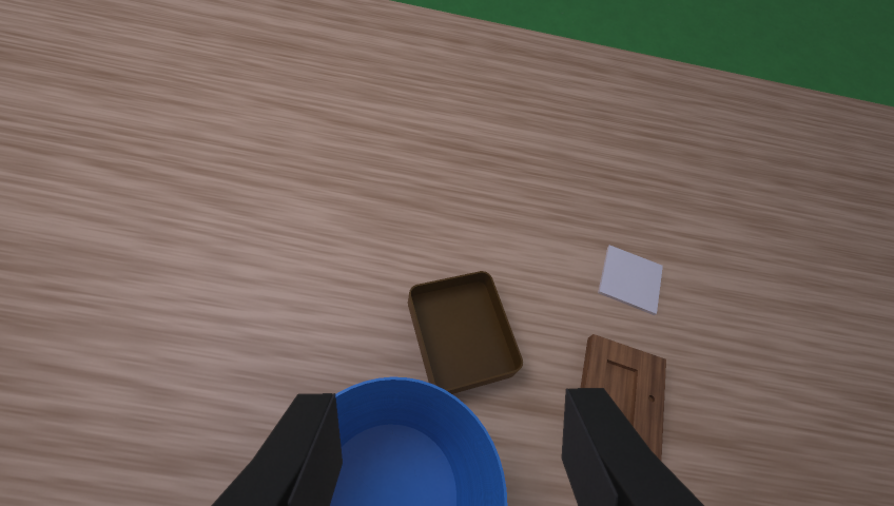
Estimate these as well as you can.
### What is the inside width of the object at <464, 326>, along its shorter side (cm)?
8.6 cm

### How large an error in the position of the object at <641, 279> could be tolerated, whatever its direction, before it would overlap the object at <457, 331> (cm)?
12.2 cm

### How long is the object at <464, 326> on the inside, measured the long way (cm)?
10.5 cm

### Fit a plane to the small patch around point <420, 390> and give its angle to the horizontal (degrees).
86°

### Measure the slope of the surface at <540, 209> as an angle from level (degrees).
0°

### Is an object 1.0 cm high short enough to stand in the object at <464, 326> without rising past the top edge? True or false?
true

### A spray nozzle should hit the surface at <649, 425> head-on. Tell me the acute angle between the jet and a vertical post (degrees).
0°

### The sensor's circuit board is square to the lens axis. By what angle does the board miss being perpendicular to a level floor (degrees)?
60°

